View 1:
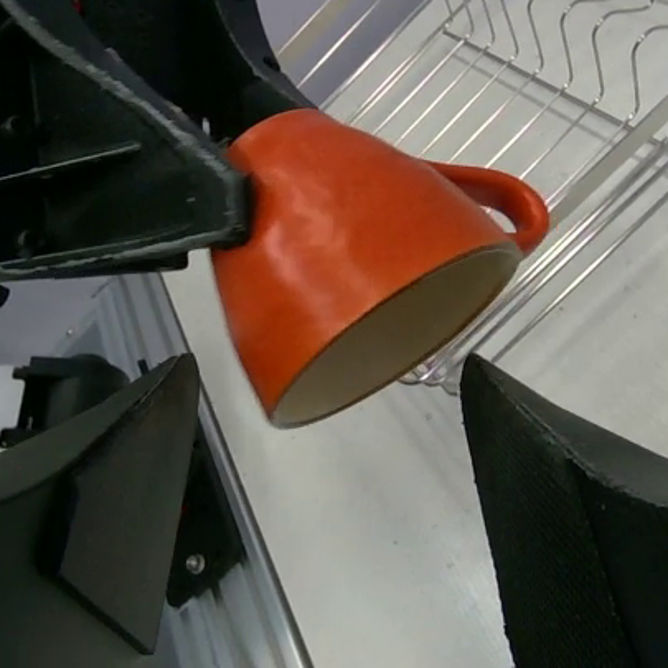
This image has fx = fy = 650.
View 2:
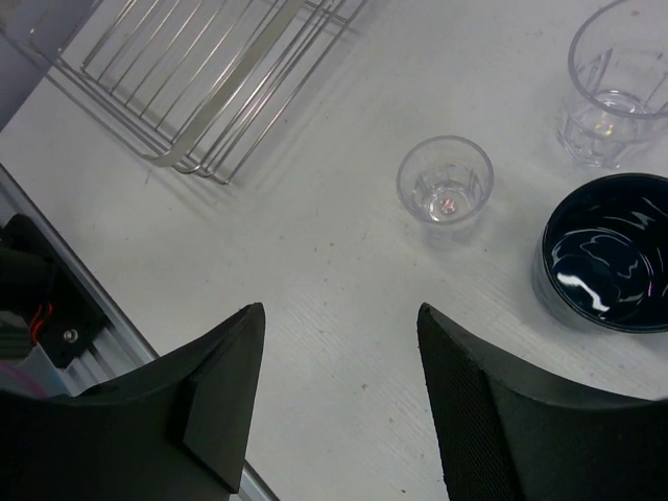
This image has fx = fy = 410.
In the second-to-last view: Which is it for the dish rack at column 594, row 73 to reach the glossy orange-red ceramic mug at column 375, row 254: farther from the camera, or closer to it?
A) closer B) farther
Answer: A
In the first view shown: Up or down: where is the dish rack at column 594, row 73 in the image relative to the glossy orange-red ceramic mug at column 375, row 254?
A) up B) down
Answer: A
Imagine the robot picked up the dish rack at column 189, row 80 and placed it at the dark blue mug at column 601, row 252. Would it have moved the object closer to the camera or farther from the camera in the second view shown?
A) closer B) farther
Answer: A
